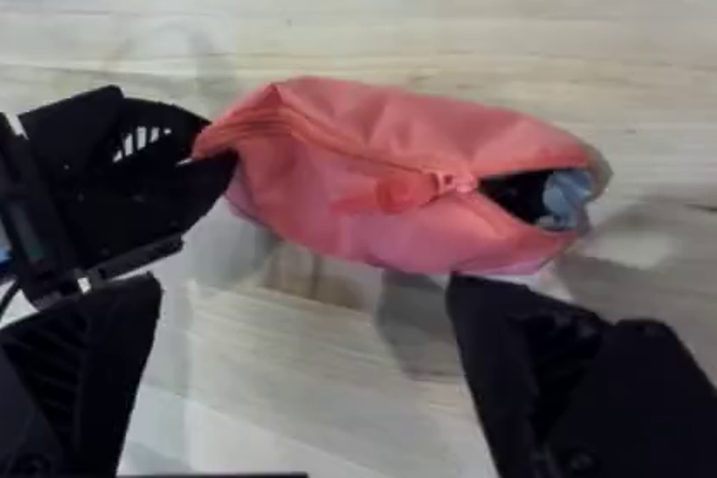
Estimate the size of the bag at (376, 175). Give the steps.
Real size: about 20.0 cm
Edges: (196, 143), (584, 213)
Size in the image = sqrt((584 - 196)^2 + (213 - 143)^2) = 394 px
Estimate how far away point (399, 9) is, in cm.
38.7
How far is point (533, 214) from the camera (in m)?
0.303
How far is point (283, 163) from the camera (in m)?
0.337
